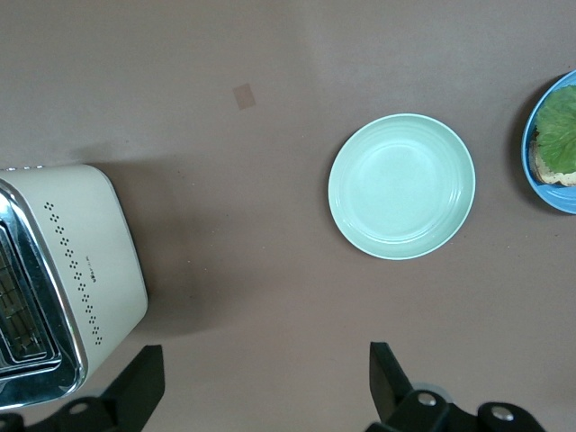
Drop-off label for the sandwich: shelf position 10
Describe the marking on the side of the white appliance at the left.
Rows of small dark dots
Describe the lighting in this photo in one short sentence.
The lighting is soft and somewhat dim, with blurry shadows on the table.
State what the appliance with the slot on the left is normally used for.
Toasting bread
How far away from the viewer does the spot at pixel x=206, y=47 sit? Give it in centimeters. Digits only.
45.8
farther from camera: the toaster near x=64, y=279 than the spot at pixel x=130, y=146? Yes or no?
no
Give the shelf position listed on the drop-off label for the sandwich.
Shelf position 10
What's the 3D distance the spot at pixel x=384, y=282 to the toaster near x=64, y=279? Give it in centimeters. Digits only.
41.3
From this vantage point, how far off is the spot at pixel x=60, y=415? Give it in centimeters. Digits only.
10.1
